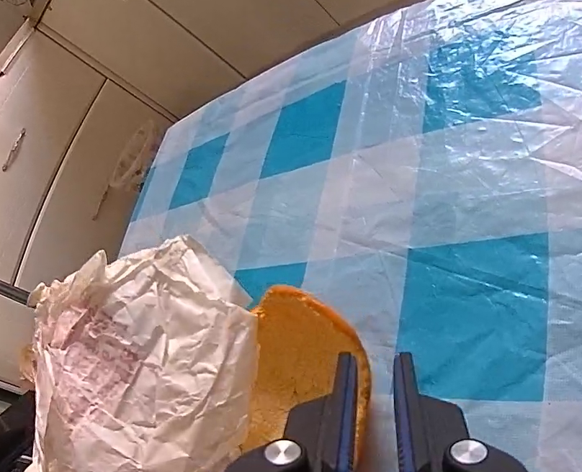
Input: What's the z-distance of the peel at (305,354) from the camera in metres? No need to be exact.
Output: About 0.14 m
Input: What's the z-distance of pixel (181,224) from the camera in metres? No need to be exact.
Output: About 0.31 m
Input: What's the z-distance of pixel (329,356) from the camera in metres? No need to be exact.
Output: About 0.14 m
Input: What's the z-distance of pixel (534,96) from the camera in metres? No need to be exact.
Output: About 0.15 m
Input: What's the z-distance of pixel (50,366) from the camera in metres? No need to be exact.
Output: About 0.15 m
